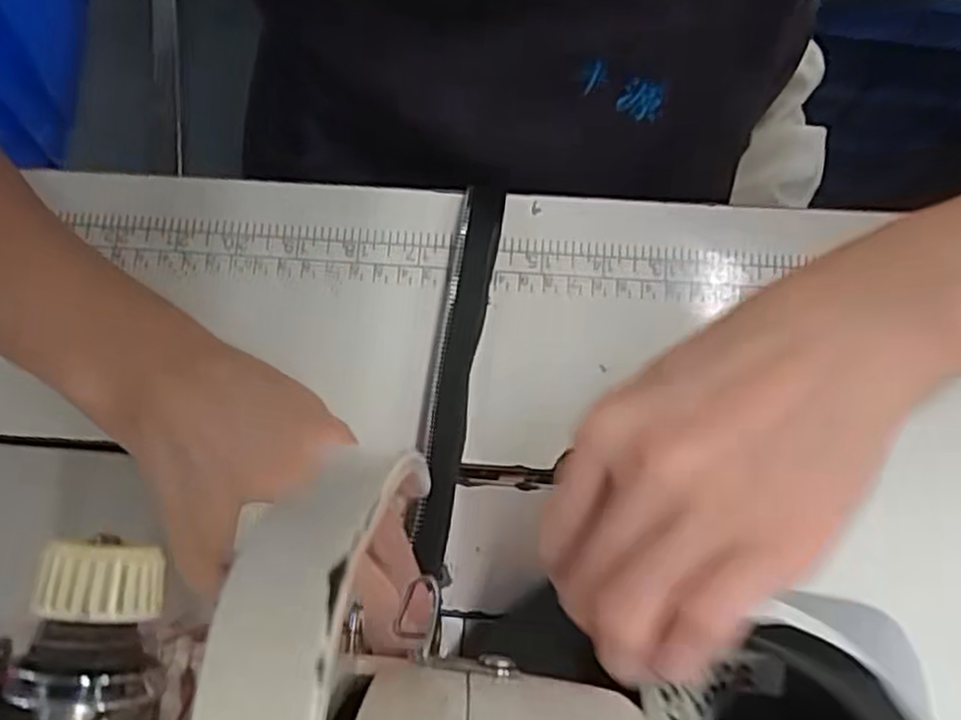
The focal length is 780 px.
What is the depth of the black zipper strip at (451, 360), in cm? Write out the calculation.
Endpoints: (483, 186), (424, 574)
Actual span ≈ 15.2 cm
Span in the image = √((483 − 424)² + (574 − 186)²) = 392 px
Distance from the camera = focal length × actual span / span in the image = 780 × 15.2 / 392 = 30.2 cm
